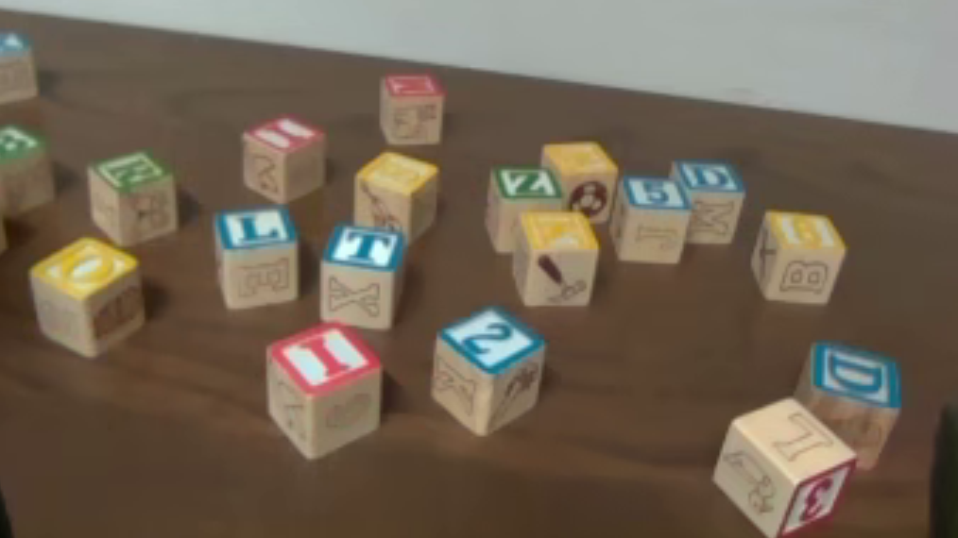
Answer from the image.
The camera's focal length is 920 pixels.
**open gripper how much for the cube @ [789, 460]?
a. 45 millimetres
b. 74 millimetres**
a

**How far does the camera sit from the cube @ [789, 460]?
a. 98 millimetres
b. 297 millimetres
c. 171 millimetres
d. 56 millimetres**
b

